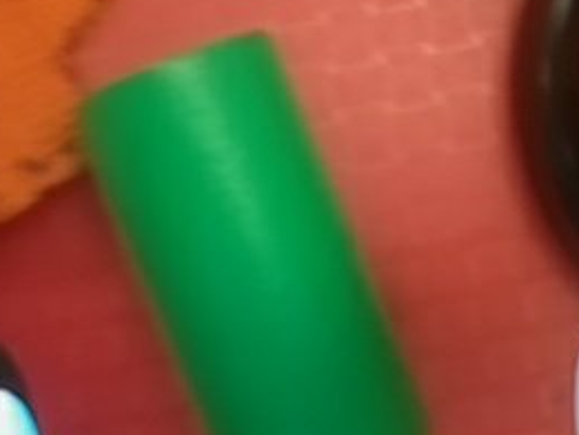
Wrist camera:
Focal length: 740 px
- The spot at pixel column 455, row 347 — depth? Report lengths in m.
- Its depth is about 0.122 m.
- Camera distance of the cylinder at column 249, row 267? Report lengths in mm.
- 92 mm.
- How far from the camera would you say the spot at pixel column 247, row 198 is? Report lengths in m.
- 0.091 m or so.
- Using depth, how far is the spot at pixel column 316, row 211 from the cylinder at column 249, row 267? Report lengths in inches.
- About 0.4 in.
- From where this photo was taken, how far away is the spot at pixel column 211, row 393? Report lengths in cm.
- It's roughly 9.7 cm from the lens.
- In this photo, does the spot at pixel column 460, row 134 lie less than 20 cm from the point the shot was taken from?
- yes
